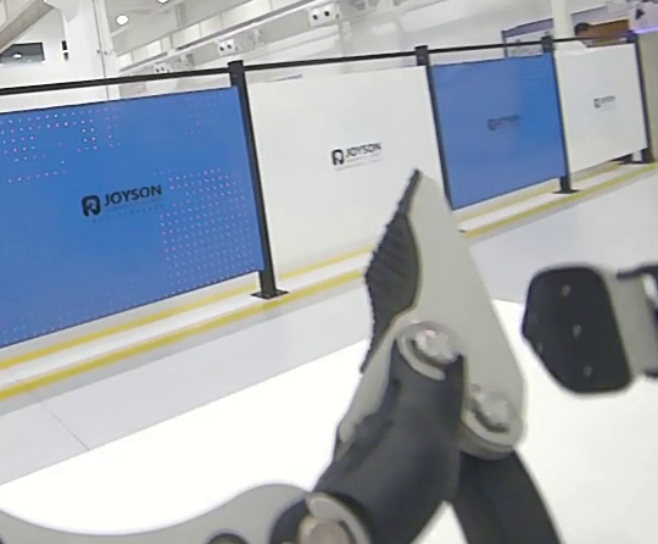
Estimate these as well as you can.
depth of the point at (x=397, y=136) Roughly 12 ft.
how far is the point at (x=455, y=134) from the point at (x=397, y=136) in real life That's roughly 2 ft.
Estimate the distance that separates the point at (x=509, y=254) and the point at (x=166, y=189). 6 ft or so.
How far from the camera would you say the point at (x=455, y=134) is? It's 13 ft away.
